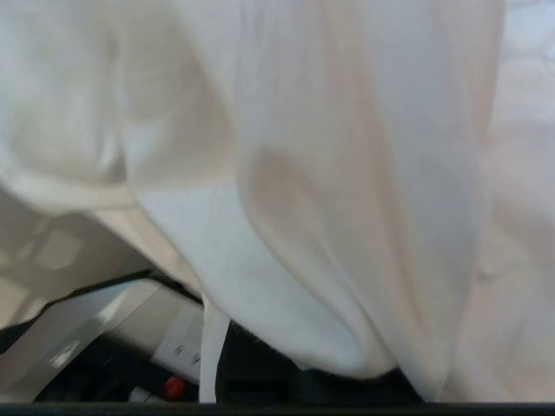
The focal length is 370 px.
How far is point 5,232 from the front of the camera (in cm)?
80.2

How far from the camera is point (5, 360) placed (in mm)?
556

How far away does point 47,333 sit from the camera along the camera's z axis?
0.558 meters

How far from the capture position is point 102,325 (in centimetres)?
56.4

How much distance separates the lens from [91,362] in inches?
22.25

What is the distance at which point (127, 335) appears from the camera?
1.869ft

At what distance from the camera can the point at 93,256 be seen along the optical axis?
805 mm

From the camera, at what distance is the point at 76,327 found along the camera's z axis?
555mm

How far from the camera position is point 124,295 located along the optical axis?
56.7 centimetres

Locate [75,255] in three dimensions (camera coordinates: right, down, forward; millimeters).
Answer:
(-432, 102, 805)
